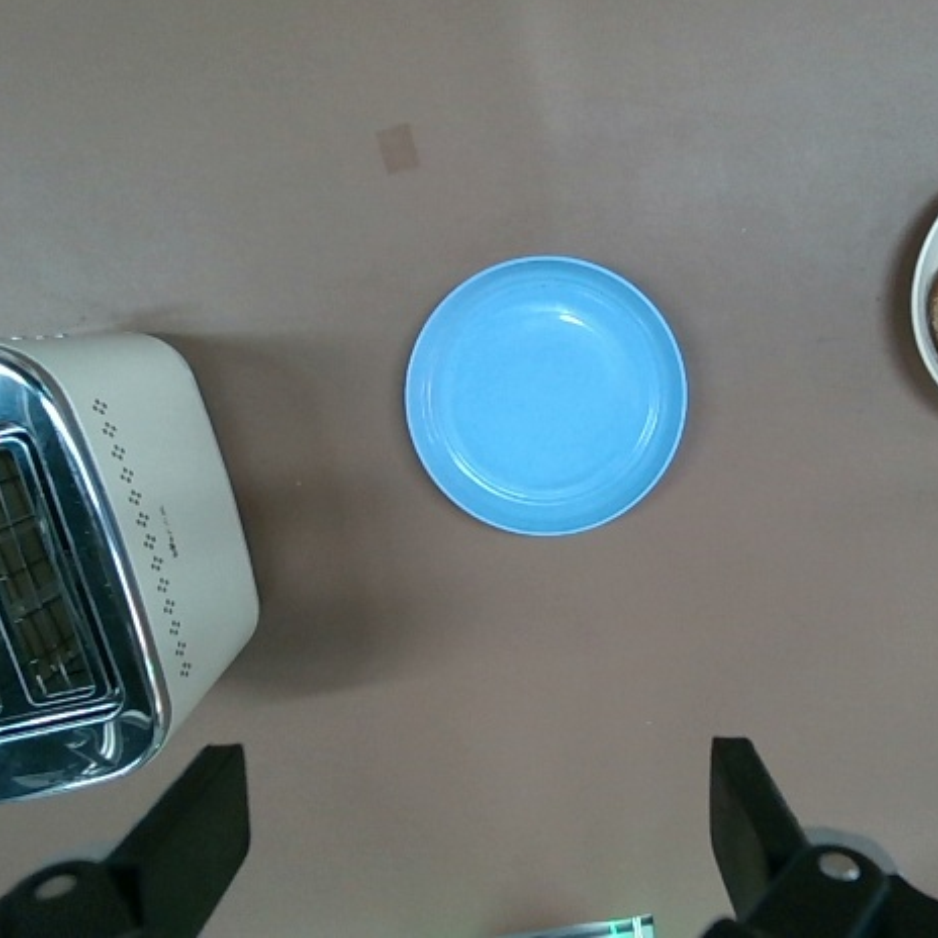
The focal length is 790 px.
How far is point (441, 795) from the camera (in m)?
0.64
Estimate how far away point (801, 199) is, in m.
0.55
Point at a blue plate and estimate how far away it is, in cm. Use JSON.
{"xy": [548, 393], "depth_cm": 57.0}
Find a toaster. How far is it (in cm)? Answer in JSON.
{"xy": [67, 461], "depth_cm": 39.6}
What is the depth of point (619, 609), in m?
0.61
